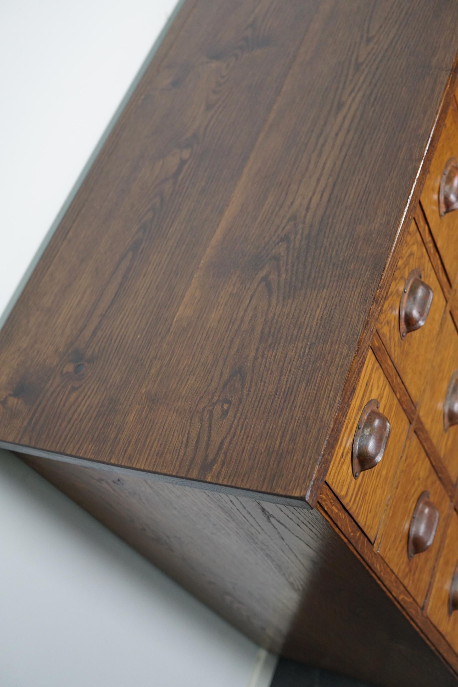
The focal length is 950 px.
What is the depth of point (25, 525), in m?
1.07
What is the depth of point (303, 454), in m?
0.81
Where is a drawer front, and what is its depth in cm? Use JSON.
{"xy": [383, 472], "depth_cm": 95.1}
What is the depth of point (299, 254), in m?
0.94
